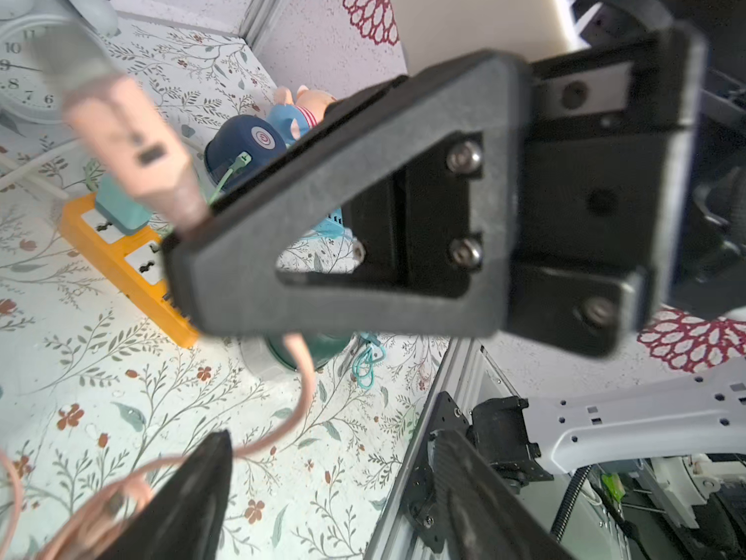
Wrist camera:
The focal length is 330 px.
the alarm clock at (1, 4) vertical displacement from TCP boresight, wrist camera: 13.2 centimetres up
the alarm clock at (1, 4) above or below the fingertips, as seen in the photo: above
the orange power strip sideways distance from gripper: 18.8 centimetres to the left
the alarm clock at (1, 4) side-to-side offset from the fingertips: 23.6 centimetres to the left
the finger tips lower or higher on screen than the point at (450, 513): higher
